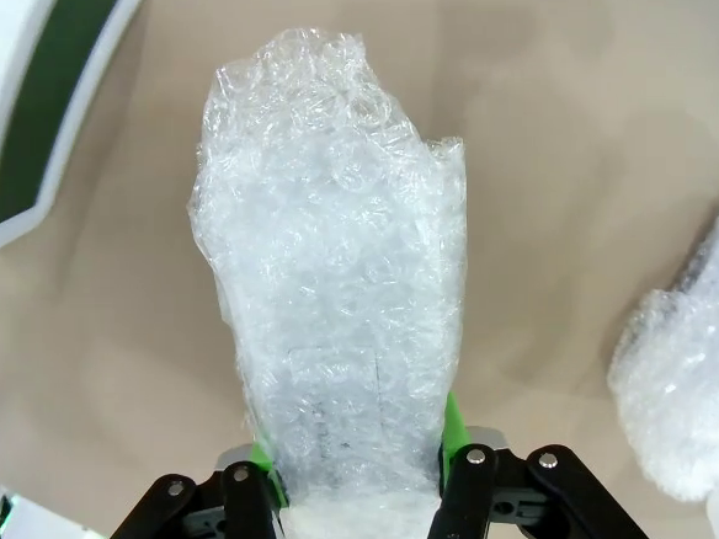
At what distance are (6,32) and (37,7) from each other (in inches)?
0.50

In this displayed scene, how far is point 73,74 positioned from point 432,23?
0.147 meters

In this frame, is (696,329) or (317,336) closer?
(317,336)

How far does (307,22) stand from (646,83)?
0.491 ft

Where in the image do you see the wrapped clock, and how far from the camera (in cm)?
(333, 287), 9.7 cm

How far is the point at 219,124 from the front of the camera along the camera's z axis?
96 millimetres

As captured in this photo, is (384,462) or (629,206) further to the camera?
(629,206)

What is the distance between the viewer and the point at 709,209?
180 mm

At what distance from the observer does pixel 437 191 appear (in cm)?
9.3

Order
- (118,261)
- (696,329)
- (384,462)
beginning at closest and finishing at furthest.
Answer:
(384,462)
(696,329)
(118,261)

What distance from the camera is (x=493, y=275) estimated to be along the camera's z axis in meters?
0.199

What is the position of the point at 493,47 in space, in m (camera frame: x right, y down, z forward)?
(0.054, -0.090, 0.160)

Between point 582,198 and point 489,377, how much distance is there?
0.102m

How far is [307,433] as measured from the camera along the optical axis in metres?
0.109

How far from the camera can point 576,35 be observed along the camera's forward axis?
154 mm

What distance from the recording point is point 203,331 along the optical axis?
217mm

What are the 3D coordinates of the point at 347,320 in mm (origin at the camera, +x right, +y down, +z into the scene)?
(-3, 11, 99)

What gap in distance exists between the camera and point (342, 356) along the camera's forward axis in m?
0.102
